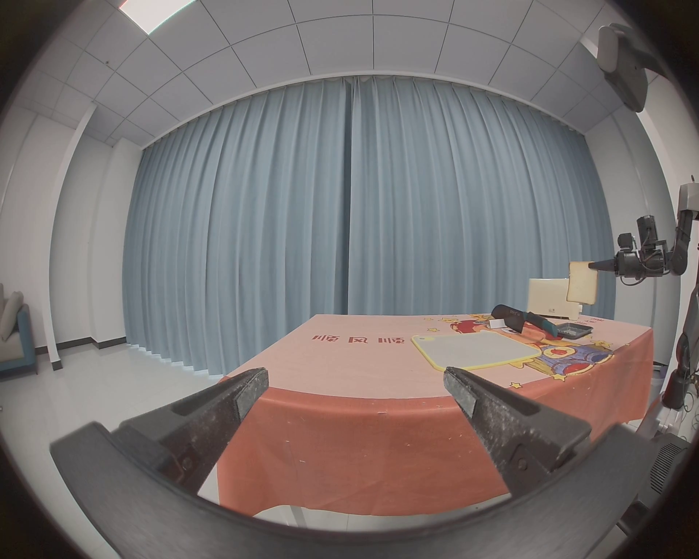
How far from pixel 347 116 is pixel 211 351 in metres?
2.34

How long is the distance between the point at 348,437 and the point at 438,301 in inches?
46.46

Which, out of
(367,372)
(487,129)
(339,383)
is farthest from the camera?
(487,129)

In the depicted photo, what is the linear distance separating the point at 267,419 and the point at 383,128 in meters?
1.76

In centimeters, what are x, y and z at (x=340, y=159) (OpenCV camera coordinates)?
(-7.3, -87.1, 125.2)

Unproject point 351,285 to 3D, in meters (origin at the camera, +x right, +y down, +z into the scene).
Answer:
(0.009, 0.056, 1.219)

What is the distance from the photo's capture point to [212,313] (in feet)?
4.47

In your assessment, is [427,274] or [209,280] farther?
[209,280]

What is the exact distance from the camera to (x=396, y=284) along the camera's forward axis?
126.3 centimetres

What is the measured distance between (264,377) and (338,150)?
5.080 feet

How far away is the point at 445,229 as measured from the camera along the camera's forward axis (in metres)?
1.20

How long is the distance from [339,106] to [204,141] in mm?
1473

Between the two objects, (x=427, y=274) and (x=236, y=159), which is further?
(x=236, y=159)

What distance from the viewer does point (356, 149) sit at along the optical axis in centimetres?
124.4

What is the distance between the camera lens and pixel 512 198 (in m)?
1.15

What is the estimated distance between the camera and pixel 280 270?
1.30 metres

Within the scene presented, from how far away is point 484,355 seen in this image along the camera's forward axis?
1.014ft

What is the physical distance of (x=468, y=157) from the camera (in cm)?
118.1

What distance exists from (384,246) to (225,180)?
1.49 meters

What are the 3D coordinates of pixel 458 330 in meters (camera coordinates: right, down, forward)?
(0.320, 0.160, 0.500)

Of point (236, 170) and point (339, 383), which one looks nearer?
point (339, 383)

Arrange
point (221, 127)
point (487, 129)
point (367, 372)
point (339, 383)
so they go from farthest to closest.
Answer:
point (221, 127) → point (487, 129) → point (367, 372) → point (339, 383)

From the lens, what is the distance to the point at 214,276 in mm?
1365
